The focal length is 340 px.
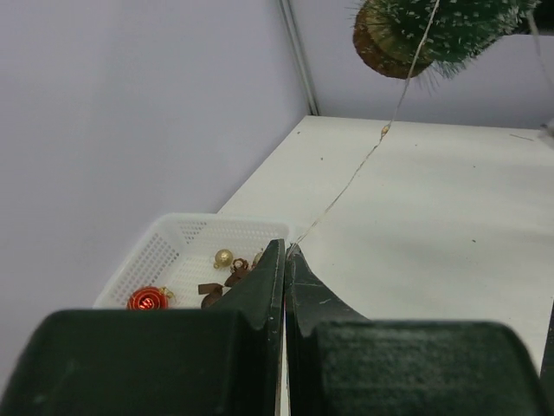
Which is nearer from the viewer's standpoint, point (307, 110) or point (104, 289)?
point (104, 289)

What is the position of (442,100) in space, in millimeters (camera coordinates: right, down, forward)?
(419, -279, 870)

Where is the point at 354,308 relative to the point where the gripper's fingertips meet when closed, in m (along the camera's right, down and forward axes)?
(0.124, 0.152, 0.428)

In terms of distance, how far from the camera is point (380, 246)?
65.3cm

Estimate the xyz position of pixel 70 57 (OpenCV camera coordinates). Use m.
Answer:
(-0.355, -0.254, 0.563)

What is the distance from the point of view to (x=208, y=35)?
0.77 meters

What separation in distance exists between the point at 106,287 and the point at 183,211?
0.790ft

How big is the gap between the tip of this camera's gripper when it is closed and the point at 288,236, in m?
0.46

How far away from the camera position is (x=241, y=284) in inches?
3.78

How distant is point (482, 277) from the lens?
21.52 inches

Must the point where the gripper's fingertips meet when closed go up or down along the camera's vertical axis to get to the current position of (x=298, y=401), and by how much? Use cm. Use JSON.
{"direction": "down", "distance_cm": 1.9}

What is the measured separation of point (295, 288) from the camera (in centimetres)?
9.2

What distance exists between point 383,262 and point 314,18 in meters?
0.69

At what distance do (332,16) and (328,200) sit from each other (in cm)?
49.3

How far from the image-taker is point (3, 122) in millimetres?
512

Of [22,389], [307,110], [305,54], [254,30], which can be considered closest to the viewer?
[22,389]

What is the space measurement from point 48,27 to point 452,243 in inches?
30.26

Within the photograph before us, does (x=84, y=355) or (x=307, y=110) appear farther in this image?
(x=307, y=110)

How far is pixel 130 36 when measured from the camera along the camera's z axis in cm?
63.2

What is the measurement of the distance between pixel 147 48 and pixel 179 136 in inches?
7.27

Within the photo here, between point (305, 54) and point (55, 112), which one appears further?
point (305, 54)

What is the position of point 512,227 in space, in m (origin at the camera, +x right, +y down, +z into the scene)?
(0.411, 0.034, 0.594)

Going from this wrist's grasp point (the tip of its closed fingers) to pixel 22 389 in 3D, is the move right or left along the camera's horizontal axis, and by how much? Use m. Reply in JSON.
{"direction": "left", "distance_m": 0.024}

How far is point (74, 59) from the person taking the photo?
568 millimetres

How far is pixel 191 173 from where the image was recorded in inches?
31.74

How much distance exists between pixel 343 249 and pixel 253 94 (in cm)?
49.9

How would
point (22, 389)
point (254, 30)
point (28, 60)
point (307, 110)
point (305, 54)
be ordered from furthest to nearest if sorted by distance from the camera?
1. point (307, 110)
2. point (305, 54)
3. point (254, 30)
4. point (28, 60)
5. point (22, 389)
